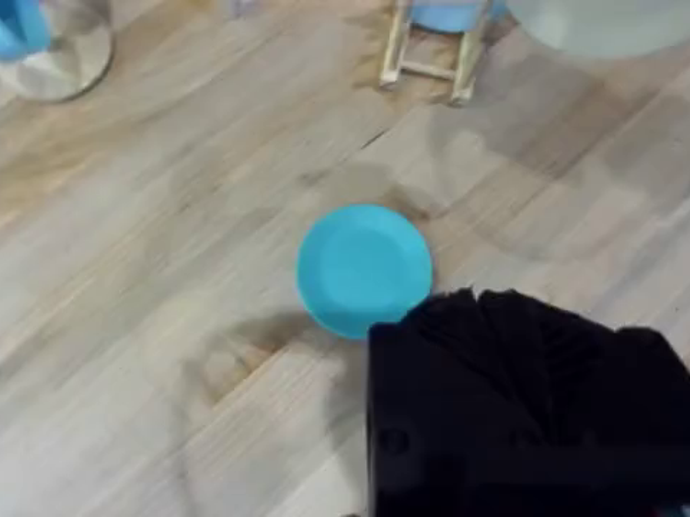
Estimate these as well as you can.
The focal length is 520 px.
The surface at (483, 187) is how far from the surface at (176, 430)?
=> 33.0 centimetres
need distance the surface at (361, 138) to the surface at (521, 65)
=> My estimate is 17.1 centimetres.
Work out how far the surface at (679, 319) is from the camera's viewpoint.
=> That's 44.9 centimetres.
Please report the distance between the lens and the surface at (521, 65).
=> The depth is 49.5 centimetres.
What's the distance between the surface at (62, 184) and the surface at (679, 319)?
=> 54.5 centimetres or so.
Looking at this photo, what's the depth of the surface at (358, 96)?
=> 48.1 centimetres or so.
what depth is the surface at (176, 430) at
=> Roughly 41.5 centimetres.
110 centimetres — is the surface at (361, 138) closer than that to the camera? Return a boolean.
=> True
